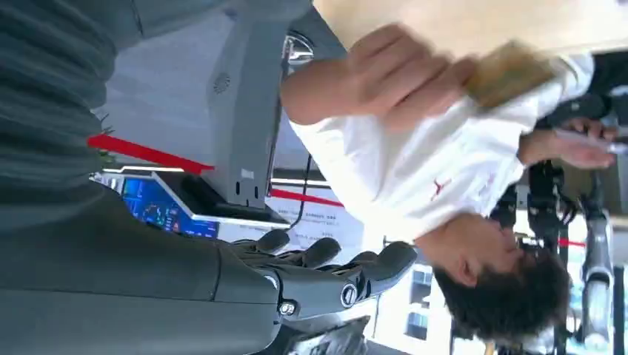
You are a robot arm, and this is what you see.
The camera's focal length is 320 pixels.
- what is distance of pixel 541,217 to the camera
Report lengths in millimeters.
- Approximately 1580 mm
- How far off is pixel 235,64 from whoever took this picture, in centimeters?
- Approximately 121.4 cm
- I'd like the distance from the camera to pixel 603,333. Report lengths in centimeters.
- Approximately 137.0 cm
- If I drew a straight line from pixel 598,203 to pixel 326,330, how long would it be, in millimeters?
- Approximately 2039 mm
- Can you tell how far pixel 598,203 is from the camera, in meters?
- Approximately 1.562 m
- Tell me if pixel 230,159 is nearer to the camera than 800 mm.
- No
